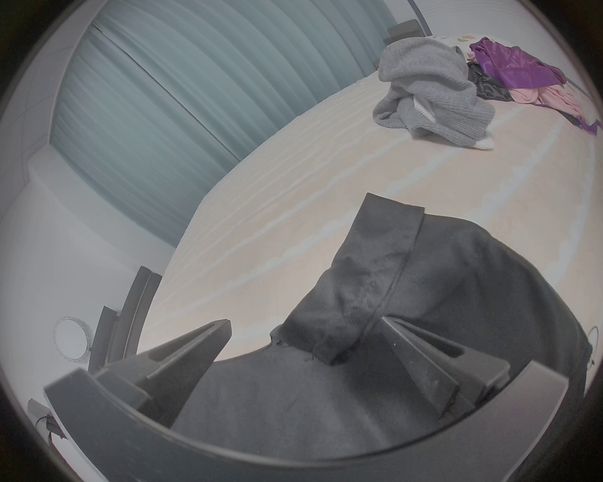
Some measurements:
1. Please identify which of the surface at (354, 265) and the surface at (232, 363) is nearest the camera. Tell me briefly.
The surface at (354, 265), I think.
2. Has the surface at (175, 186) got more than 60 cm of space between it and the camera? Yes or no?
yes
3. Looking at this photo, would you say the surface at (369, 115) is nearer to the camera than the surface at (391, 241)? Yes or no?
no
